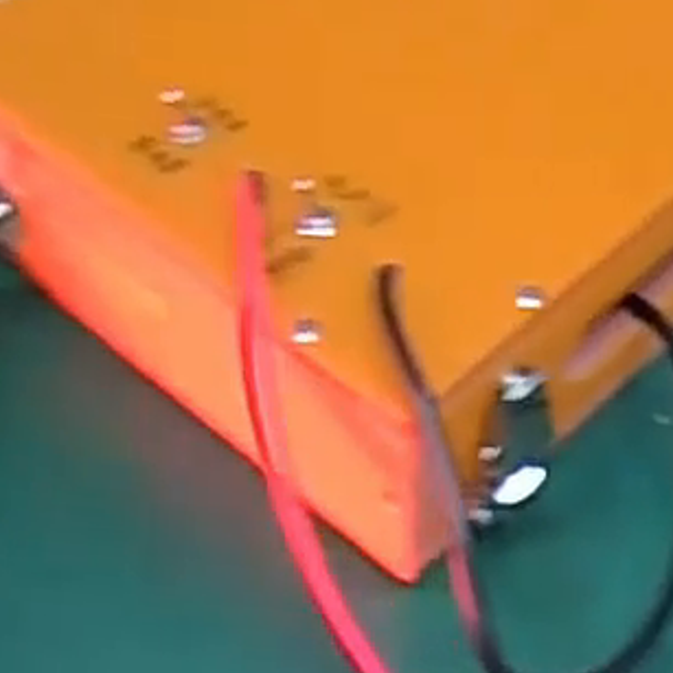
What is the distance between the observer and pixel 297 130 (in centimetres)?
33.2

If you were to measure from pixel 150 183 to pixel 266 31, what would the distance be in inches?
2.18

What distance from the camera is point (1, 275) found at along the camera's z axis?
0.375m

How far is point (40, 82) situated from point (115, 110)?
0.068ft

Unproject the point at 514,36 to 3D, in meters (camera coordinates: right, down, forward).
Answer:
(0.041, -0.069, 0.354)

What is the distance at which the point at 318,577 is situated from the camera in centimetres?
28.6

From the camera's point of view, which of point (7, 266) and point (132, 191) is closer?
point (132, 191)

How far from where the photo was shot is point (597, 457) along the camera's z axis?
0.341 meters

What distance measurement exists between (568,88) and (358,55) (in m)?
0.049

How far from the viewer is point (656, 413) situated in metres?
0.352

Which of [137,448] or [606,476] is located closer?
[606,476]

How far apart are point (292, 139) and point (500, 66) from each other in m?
0.053

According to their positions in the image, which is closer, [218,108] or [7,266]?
[218,108]

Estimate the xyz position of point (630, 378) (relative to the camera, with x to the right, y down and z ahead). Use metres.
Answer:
(0.068, 0.010, 0.350)

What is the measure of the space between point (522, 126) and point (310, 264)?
63mm

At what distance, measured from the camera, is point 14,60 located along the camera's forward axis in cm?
34.7

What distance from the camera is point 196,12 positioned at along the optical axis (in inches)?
14.29

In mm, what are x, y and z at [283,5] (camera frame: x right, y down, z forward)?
(-12, -78, 363)

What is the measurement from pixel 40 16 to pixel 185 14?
0.111ft

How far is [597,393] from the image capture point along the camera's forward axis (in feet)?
1.119

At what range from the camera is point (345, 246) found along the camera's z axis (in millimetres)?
308
